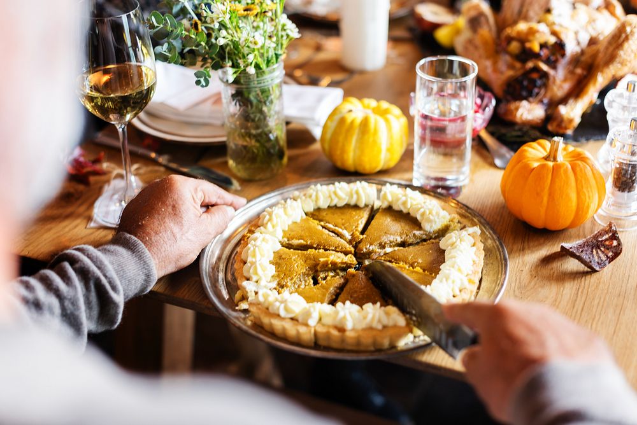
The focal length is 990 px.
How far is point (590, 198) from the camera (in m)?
1.044
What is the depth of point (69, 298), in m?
0.906
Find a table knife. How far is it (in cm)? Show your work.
Location: (173, 165)
Edge pixels: (95, 138), (239, 186)
Apparent size = √((239 - 95)² + (186 - 138)²) = 152 px
Physical size ≈ 18.1 cm
Depth = focal length × physical size / apparent size = 990 × 18.1 / 152 = 117.9 cm
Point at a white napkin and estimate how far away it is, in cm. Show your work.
Location: (210, 104)
Edge pixels: (155, 95), (338, 104)
Apparent size = √((338 - 155)² + (104 - 95)²) = 183 px
Physical size ≈ 23.4 cm
Depth = focal length × physical size / apparent size = 990 × 23.4 / 183 = 126.6 cm
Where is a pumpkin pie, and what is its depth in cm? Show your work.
Location: (334, 257)
Edge pixels: (239, 282), (479, 242)
Apparent size = √((479 - 239)² + (282 - 242)²) = 243 px
Physical size ≈ 24.8 cm
Depth = focal length × physical size / apparent size = 990 × 24.8 / 243 = 101.0 cm
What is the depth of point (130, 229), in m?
1.004
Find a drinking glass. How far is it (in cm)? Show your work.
Location: (443, 122)
Edge pixels: (441, 192), (447, 56)
Apparent size = √((447 - 441)² + (192 - 56)²) = 136 px
Physical size ≈ 15.5 cm
Depth = focal length × physical size / apparent size = 990 × 15.5 / 136 = 112.8 cm
